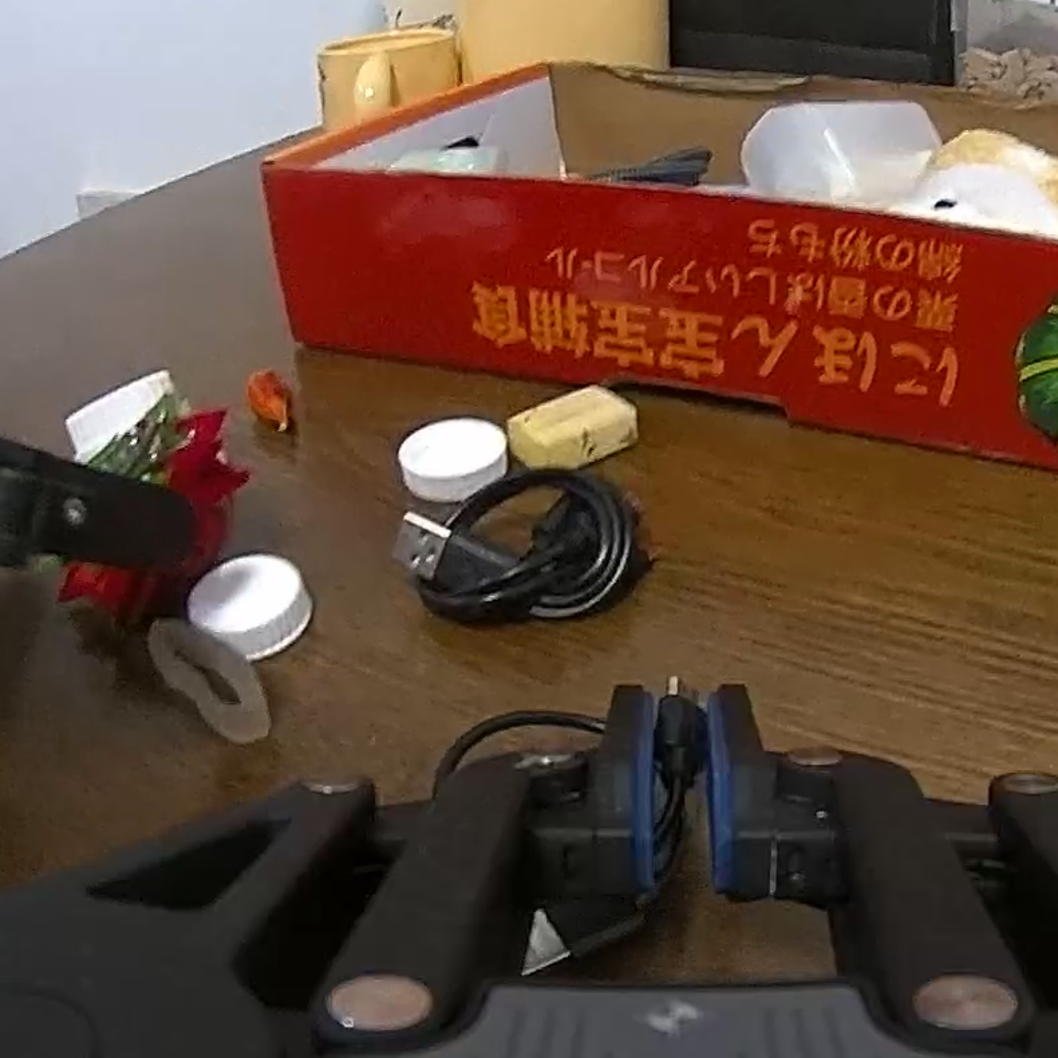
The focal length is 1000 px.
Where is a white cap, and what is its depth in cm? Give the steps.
Pixel: (447, 460)
Endpoints: (399, 460), (508, 460)
Apparent span = 508 - 399 = 109 px
Real span ≈ 3.1 cm
Depth = focal length * real span / apparent span = 1000 * 3.1 / 109 = 28.4 cm
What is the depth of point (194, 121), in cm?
108.7
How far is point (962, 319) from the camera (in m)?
0.261
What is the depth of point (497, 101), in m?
0.455
